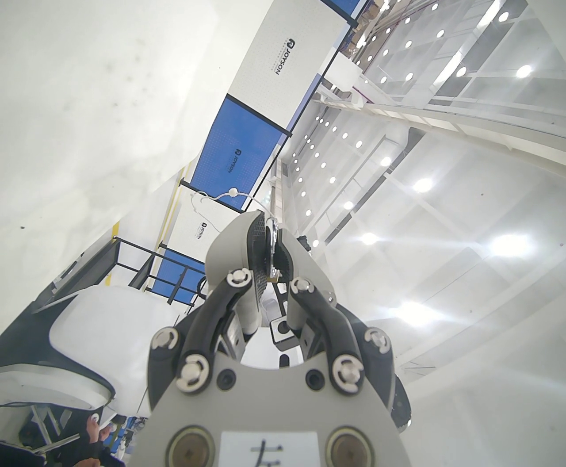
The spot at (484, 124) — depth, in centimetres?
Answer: about 526.1 centimetres
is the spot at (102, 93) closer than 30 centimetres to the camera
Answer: yes
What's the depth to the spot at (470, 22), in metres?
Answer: about 6.082 metres
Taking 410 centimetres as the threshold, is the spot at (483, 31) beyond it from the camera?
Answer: yes
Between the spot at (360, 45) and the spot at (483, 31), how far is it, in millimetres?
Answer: about 6754 millimetres
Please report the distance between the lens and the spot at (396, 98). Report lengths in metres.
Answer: about 9.079 metres
